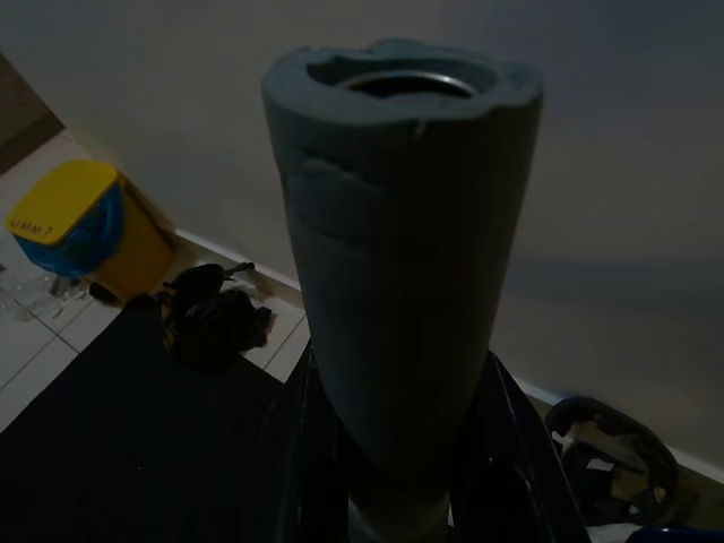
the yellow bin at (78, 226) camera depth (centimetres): 83.4
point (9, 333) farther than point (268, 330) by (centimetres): 13.2
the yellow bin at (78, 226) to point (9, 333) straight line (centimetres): 37.9
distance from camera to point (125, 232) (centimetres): 91.2
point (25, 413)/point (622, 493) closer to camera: point (622, 493)
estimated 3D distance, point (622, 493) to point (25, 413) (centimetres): 102.3
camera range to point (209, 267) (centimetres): 90.4
